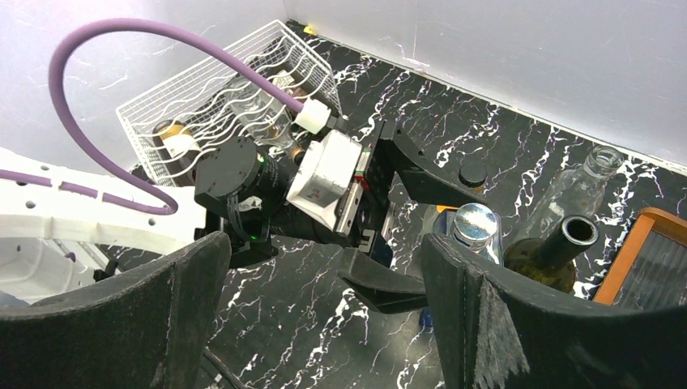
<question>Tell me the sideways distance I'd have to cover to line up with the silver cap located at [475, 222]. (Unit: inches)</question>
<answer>4.5 to the right</answer>
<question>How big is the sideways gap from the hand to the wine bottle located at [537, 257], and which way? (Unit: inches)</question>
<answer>8.0 to the right</answer>
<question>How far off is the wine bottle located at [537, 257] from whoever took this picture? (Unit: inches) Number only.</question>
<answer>13.7</answer>
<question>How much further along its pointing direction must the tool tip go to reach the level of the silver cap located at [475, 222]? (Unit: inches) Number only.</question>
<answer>3.2</answer>
